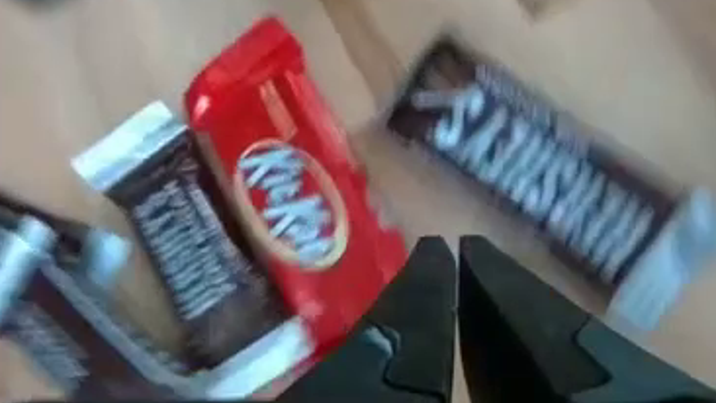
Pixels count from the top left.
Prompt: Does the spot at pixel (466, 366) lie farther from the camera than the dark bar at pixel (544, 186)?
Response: No.

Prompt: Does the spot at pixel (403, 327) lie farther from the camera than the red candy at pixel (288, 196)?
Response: No.

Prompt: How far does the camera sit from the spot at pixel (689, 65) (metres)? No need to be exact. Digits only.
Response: 0.14

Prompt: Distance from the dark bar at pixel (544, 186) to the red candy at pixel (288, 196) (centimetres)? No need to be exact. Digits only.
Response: 6

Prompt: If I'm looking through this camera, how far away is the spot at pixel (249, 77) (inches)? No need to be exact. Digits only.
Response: 7

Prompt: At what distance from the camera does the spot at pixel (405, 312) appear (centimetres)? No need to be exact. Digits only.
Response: 8

